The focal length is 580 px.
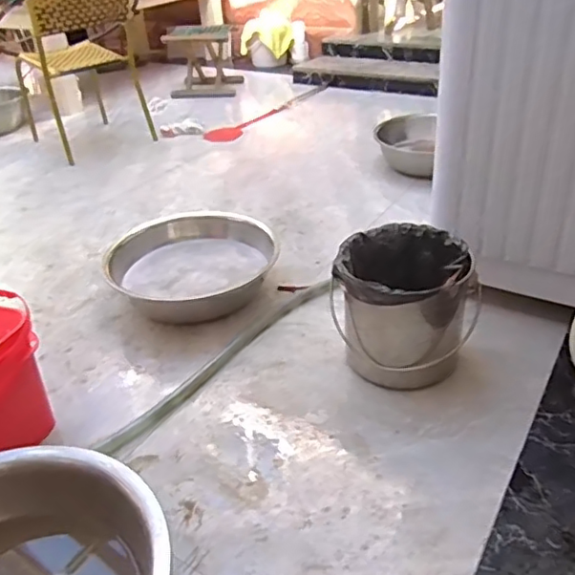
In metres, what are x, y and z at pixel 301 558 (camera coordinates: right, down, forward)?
(0.019, 0.370, 0.799)

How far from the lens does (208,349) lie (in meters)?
1.205

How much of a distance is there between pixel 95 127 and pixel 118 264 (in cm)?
147.5

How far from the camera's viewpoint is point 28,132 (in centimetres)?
254.8

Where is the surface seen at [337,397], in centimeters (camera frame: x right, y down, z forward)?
(9.5, 20.9, 110.5)

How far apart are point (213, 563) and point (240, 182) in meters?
1.355

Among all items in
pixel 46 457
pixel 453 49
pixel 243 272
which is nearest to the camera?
pixel 46 457

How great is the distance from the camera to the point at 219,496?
2.947 feet

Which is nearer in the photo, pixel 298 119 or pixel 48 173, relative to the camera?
pixel 48 173

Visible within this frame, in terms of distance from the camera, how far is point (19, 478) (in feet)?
2.430

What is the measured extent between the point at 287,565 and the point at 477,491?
30.6cm

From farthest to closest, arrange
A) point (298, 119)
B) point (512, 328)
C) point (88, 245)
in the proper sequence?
point (298, 119)
point (88, 245)
point (512, 328)

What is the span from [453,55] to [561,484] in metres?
0.742

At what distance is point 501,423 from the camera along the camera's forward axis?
3.158ft

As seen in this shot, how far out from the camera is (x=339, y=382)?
112.5 centimetres

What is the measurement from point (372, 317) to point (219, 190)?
98.9cm

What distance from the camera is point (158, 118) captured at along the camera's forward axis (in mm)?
2509

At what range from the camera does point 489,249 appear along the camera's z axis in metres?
1.153

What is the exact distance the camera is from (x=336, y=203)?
168.6 centimetres

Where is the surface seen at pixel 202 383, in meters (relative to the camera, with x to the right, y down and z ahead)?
(-0.162, 0.181, 1.104)

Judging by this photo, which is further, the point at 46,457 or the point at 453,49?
the point at 453,49

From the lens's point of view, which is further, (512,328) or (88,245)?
(88,245)

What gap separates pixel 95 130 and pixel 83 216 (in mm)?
963
